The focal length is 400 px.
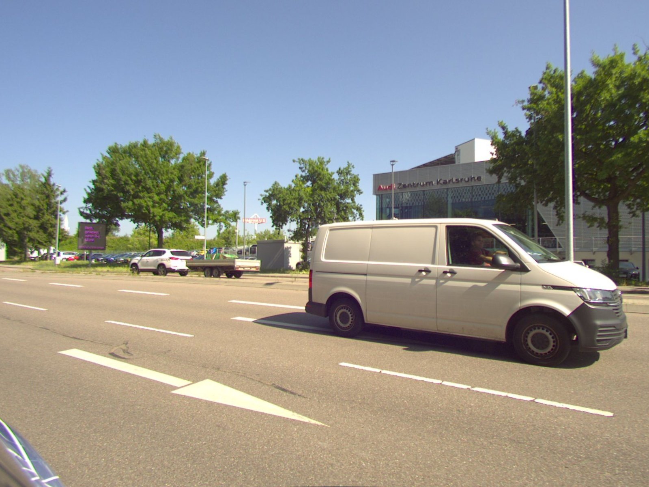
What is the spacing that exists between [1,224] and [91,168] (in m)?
37.1

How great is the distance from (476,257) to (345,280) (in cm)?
211

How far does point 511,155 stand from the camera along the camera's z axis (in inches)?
909

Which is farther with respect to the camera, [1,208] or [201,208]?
[1,208]

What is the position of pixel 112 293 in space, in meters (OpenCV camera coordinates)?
(-7.55, 1.72, 14.75)

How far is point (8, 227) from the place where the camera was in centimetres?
6257

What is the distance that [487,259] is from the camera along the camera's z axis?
18.7ft

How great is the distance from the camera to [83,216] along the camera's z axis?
43.2 metres

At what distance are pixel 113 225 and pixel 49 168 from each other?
77.5 ft

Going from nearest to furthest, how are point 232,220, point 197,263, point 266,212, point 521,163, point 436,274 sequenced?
point 436,274 → point 521,163 → point 197,263 → point 266,212 → point 232,220

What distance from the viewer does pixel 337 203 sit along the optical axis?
3044 cm

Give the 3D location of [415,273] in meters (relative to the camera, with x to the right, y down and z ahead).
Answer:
(1.36, 0.43, 5.96)

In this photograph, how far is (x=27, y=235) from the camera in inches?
2304

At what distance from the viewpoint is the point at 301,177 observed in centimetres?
3148

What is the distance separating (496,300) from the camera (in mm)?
5274

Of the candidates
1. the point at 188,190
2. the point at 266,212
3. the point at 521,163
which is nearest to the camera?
the point at 521,163

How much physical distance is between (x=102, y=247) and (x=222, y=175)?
1424cm

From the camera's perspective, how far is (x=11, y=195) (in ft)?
209

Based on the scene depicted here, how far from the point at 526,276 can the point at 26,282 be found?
915 inches

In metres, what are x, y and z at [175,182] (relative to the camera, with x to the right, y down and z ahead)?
(-14.30, -5.69, 39.44)

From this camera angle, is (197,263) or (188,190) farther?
(188,190)

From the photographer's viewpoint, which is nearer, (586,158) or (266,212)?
(586,158)

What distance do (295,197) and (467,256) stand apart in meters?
24.4
